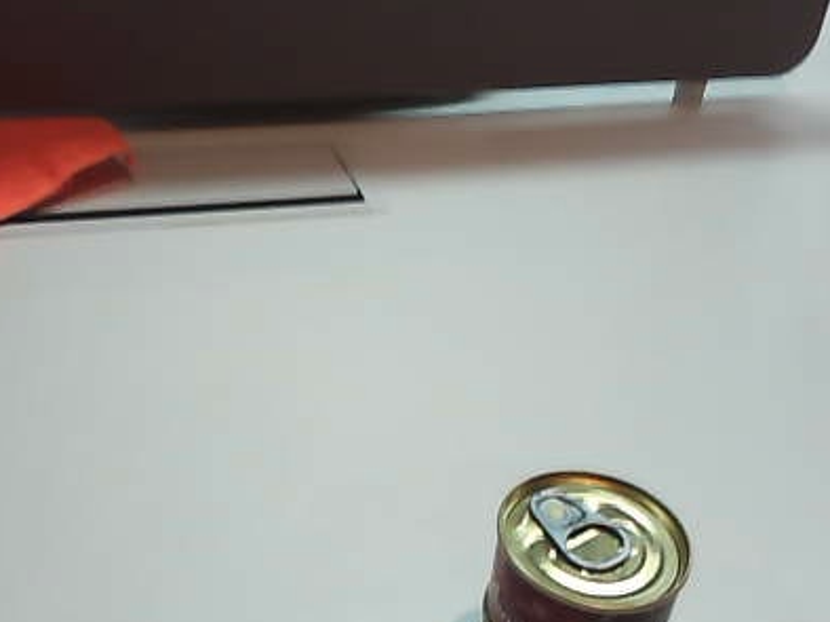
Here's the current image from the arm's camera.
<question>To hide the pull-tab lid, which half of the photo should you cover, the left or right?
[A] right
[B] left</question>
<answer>A</answer>
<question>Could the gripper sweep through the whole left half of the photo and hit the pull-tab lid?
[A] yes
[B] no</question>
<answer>B</answer>
